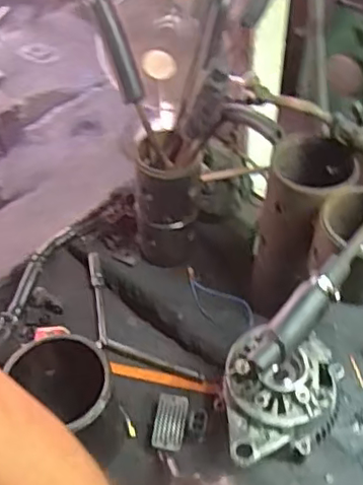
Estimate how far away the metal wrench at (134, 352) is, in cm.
76.4
